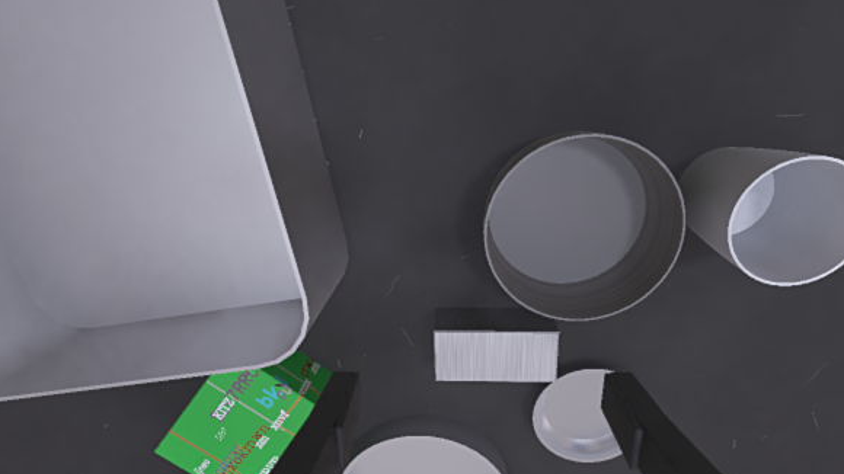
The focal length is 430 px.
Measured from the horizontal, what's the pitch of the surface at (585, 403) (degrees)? 0 degrees
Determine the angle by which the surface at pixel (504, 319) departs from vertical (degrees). 0 degrees
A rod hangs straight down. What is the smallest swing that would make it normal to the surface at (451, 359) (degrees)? 0 degrees
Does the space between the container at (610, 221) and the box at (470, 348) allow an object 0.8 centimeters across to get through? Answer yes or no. yes
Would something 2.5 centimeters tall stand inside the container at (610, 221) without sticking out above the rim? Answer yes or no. yes
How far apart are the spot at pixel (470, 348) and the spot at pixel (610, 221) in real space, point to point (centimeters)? 10.7 centimeters
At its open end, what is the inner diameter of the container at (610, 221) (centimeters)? 9.3 centimeters
